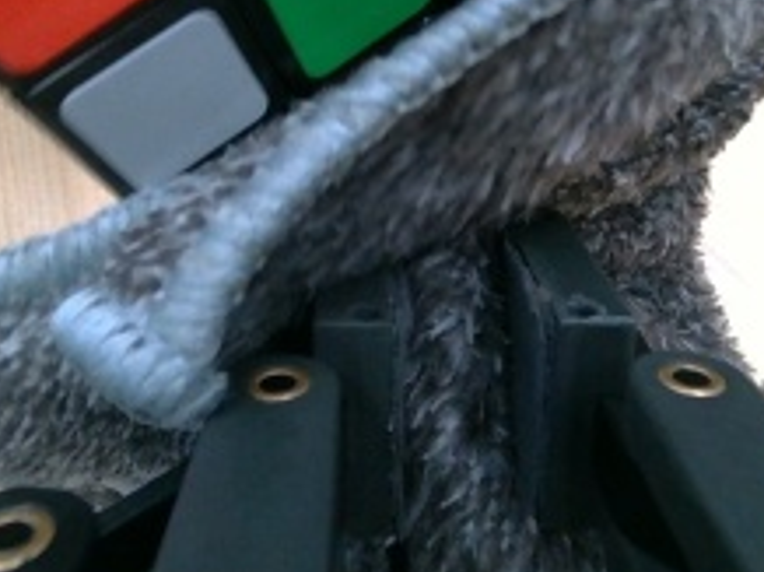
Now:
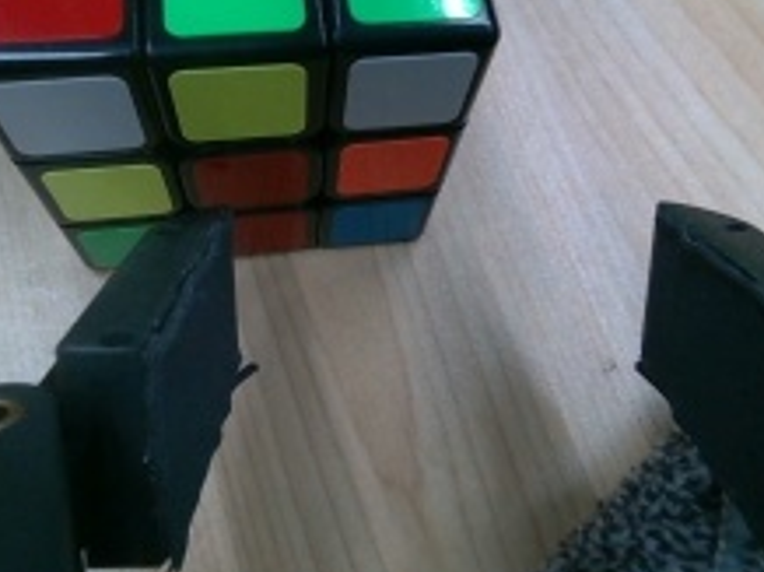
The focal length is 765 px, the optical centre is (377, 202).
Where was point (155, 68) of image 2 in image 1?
moved
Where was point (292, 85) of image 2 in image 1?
moved
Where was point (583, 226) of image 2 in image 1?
hidden
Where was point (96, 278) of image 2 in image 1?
hidden
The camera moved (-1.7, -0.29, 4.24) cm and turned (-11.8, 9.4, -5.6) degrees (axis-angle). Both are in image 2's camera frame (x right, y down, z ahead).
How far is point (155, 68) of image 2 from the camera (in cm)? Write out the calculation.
In image 1: it moved, so can't triangulate
Depth by eye: about 7.3 cm
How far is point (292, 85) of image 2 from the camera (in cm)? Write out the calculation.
In image 1: it moved, so can't triangulate
Depth by eye: about 9.1 cm
